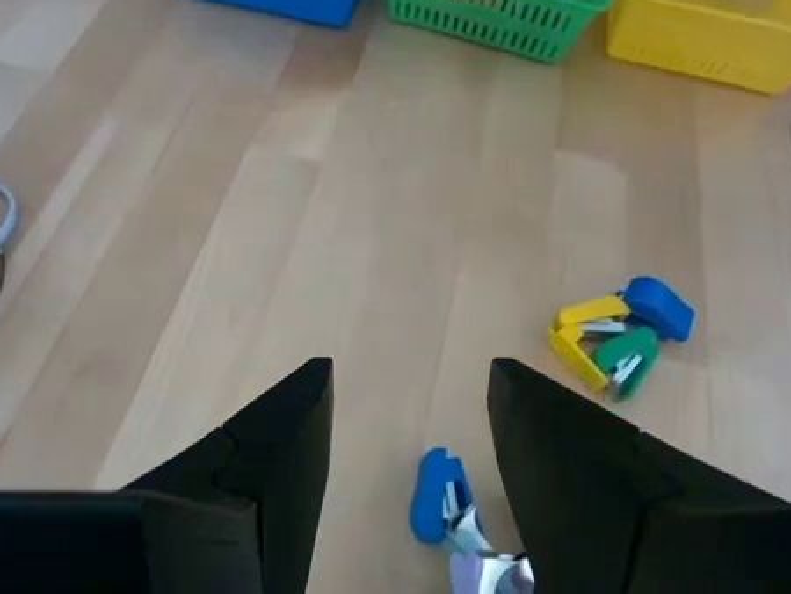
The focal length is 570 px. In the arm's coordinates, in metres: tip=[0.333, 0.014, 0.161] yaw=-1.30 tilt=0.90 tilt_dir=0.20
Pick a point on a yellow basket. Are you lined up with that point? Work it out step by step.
Yellow basket: pixel (744, 23)
Spot straight below the gripper: (347, 520)
Gap right in the image ≈ 0.243 m
Gap up in the image ≈ 0.286 m
Image right, in the arm's axes = (cos(yaw), sin(yaw)) = (cos(-1.30), sin(-1.30)) = (0.267, -0.964)
Image up, in the arm's axes = (-sin(yaw), cos(yaw)) = (0.964, 0.267)
Move = gap right × image right + gap up × image up = 0.243 × (0.267, -0.964) + 0.286 × (0.964, 0.267) = (0.341, -0.158) m
Goal = tip + move = (0.333, 0.014) + (0.341, -0.158) = (0.674, -0.144) m
Distance to move = √(0.341² + (-0.158)²) = 0.376 m
Lined up (within 0.02 m)? 0.376 ≥ 0.02, so no
